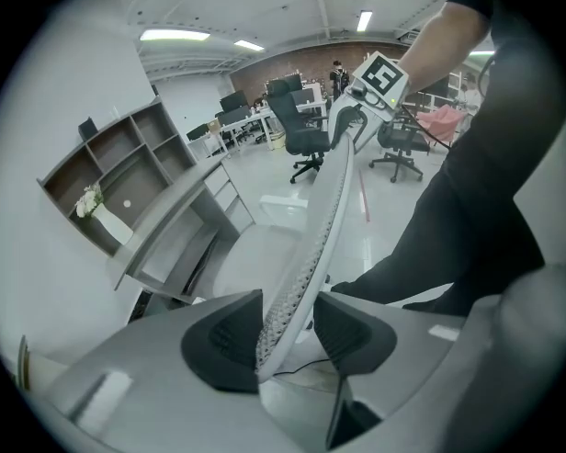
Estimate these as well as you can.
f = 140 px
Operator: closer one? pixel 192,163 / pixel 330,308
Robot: pixel 330,308
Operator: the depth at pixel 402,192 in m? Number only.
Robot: 1.24
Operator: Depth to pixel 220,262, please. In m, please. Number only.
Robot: 1.26
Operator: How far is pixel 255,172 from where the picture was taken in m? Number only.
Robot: 2.33
